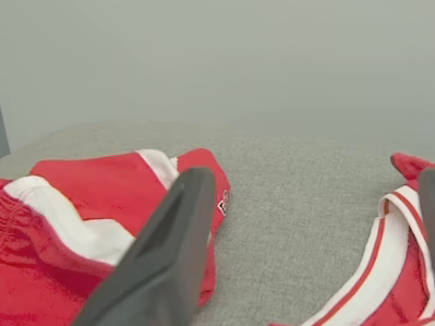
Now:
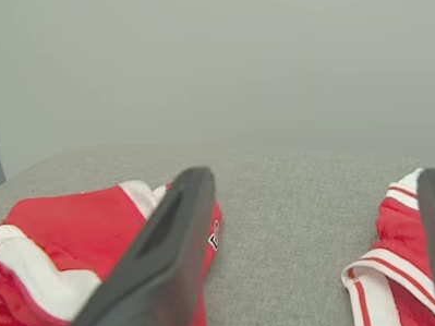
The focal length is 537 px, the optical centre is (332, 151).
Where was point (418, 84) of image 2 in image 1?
[419, 85]
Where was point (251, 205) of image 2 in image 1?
[257, 180]
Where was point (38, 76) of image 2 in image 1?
[51, 54]
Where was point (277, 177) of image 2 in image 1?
[282, 157]
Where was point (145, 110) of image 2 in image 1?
[153, 93]
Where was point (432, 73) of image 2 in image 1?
[433, 75]
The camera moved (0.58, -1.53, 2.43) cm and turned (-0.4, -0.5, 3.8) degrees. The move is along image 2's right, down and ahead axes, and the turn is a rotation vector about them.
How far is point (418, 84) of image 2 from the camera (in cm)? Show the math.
Match in image 1: (419, 85)
Lens distortion: small
With the camera's turn undone = (419, 85) rotated by (0.4, 0.5, -3.8) degrees = (419, 75)
Parallax in y = 75 − 84 = -9 px, too small to triangulate
Depth ≈ 71.5 cm
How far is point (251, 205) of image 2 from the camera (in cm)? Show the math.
Match in image 1: (257, 180)
Lens distortion: small
With the camera's turn undone = (257, 180) rotated by (0.4, 0.5, -3.8) degrees = (264, 181)
Parallax in y = 181 − 205 = -24 px
Pixels from centre = 181 − 151 = 30 px
Depth = (focal length × move down − pixels from centre × move ahead) / parallax = (537 × (-1.53) − 30 × 2.43) / (-24) = (-821.61 − 72.9) / (-24) = -894.51 / (-24) = 37.3 cm
